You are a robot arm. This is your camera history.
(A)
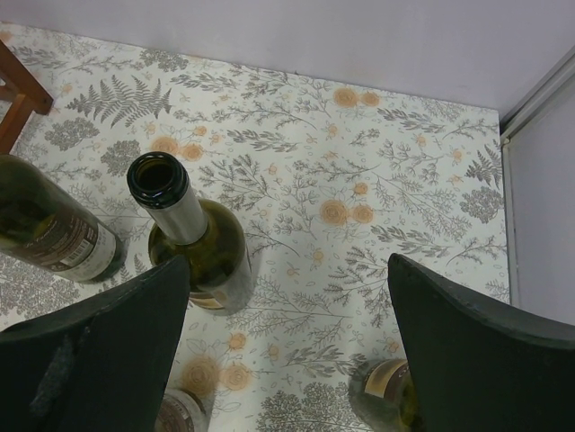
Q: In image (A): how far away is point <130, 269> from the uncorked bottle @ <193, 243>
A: 25.9 cm
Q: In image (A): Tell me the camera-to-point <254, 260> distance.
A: 45.8 cm
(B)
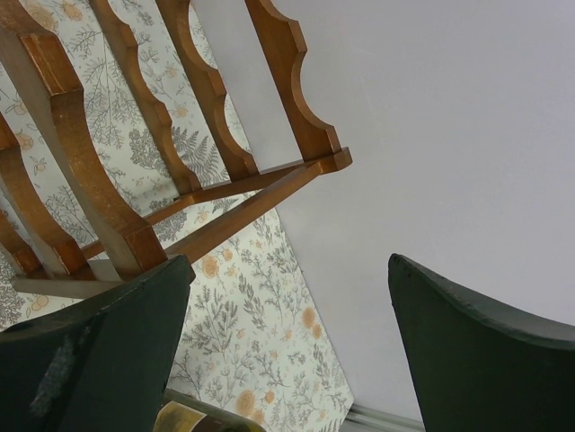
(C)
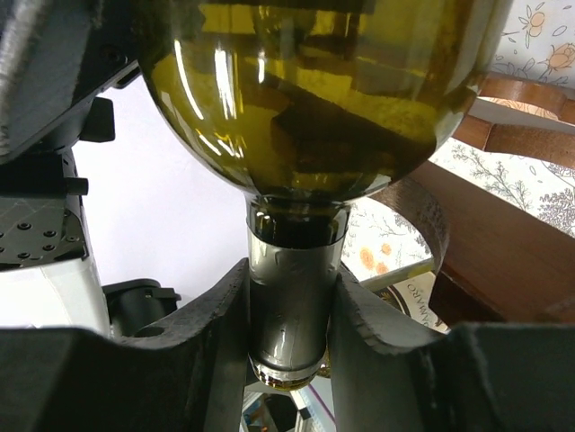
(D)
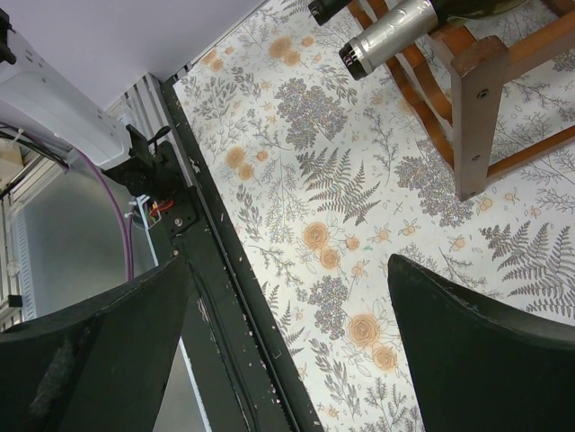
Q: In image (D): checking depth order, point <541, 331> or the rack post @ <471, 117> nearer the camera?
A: point <541, 331>
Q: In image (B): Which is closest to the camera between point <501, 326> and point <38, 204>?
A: point <501, 326>
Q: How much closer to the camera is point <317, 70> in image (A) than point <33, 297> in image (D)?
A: 20.2 cm
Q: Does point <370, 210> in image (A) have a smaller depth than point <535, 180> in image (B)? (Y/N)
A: N
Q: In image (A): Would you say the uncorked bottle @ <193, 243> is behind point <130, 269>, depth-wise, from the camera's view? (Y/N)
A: N
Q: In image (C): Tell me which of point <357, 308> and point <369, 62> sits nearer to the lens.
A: point <369, 62>
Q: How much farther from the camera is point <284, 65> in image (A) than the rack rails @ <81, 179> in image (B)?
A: 39.0 cm
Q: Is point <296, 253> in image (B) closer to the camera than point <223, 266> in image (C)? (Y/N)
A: Y
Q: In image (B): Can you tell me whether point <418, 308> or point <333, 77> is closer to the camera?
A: point <418, 308>
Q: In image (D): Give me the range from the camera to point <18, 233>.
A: 85.6 cm
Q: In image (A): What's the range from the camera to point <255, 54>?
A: 55.7 cm
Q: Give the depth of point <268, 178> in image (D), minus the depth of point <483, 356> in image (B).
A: 50.5 cm
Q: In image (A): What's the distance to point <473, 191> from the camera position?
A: 51.4 cm
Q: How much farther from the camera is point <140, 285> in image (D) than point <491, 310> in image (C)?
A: 3.8 cm
